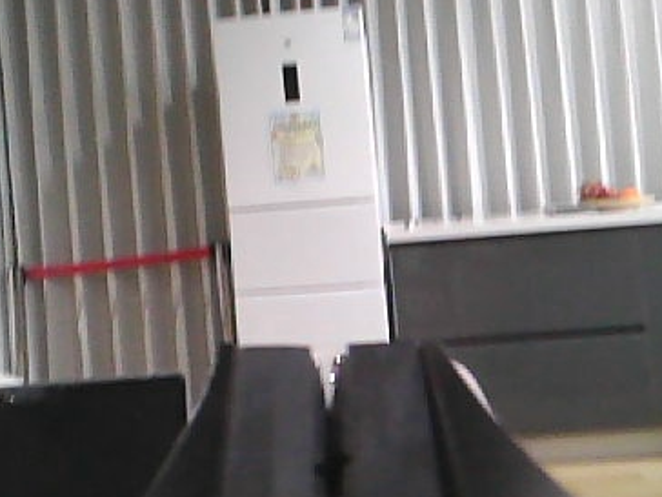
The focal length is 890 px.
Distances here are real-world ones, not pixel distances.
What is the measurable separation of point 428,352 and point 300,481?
3.0cm

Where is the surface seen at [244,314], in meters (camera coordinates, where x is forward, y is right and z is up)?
(3.521, -0.337, -0.253)

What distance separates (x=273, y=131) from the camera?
3.446m

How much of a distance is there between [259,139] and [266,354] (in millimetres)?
3379

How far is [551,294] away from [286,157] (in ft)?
3.921

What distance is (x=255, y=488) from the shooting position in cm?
8.9

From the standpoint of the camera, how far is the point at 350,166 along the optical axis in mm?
3436

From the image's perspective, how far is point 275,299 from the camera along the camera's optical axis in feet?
11.491

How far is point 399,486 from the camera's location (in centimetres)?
9.2

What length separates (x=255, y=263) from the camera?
3.499m

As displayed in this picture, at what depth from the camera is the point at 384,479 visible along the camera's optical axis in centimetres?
9.3

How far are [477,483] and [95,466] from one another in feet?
2.804

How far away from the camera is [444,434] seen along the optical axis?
0.096 meters

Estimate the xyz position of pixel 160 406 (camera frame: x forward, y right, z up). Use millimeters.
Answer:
(889, -166, -153)

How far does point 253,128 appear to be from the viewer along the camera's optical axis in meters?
3.451

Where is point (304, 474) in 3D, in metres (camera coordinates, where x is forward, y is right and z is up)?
(0.093, -0.003, -0.022)
